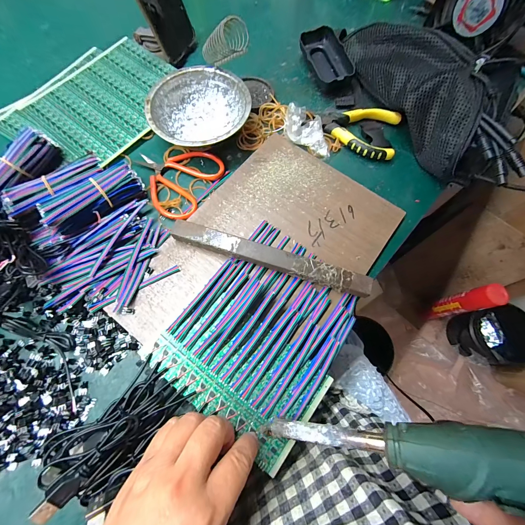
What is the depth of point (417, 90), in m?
0.302
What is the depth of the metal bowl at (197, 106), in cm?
33.0
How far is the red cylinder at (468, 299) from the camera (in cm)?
83.4
